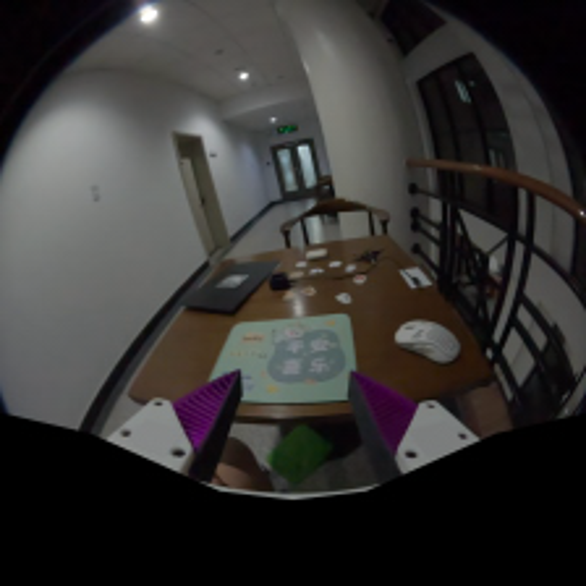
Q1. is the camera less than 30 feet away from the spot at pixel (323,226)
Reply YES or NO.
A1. YES

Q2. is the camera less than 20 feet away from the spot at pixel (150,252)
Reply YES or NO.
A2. YES

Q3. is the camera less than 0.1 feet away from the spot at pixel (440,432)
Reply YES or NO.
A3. NO

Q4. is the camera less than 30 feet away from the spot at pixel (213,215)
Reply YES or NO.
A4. YES

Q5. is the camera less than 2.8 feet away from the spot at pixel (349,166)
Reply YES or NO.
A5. NO

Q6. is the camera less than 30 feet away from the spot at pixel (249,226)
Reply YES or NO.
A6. YES

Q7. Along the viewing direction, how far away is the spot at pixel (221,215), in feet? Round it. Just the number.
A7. 12

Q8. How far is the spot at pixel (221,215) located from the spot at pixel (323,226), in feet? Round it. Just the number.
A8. 6

